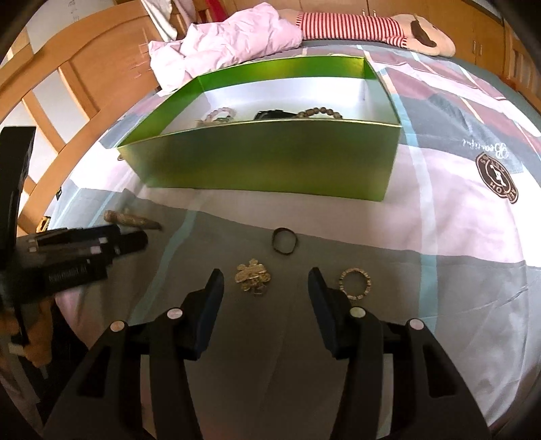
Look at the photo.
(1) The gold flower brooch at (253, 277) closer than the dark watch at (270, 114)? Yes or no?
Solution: Yes
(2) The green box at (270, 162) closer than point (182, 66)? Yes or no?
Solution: Yes
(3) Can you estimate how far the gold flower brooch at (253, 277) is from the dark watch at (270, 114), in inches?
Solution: The straight-line distance between the dark watch at (270, 114) and the gold flower brooch at (253, 277) is 7.3 in.
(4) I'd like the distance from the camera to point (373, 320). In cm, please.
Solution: The distance from the camera to point (373, 320) is 6.9 cm.
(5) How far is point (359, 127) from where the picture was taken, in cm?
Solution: Point (359, 127) has a depth from the camera of 10.7 cm.
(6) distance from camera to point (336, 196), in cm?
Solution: Relative to the camera, point (336, 196) sits at a depth of 16.4 cm.
